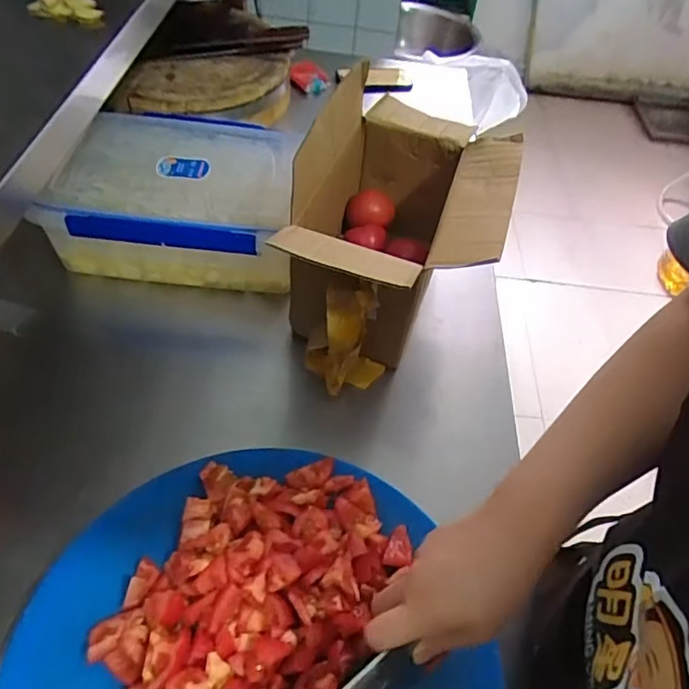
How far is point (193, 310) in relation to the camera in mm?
809

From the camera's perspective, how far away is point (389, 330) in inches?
26.79

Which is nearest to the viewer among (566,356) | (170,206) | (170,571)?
(170,571)

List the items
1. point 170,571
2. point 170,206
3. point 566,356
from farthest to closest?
1. point 566,356
2. point 170,206
3. point 170,571

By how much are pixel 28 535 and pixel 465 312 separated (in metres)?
0.582

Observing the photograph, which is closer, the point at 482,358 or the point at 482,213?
the point at 482,213

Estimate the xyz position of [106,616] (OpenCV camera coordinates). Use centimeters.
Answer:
(-20.8, 23.7, 48.0)

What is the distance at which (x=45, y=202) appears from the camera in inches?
27.17

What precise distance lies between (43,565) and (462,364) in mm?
528

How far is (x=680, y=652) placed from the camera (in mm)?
229

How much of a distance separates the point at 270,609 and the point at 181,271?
1.513ft

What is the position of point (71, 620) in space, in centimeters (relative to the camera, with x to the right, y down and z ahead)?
(-23.5, 23.7, 47.4)

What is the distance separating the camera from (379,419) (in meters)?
0.674

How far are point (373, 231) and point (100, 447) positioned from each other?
45.5 cm

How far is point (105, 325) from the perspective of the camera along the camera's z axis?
32.15 inches

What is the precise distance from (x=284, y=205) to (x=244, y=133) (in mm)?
183

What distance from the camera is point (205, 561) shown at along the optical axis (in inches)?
19.04

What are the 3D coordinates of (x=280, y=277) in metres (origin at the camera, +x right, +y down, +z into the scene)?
(-0.088, -0.091, 0.749)

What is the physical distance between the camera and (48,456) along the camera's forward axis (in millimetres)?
592

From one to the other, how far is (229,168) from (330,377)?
333 mm

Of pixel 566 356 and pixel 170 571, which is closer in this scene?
pixel 170 571

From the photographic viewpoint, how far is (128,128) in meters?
0.780

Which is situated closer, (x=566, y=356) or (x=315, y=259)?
(x=315, y=259)
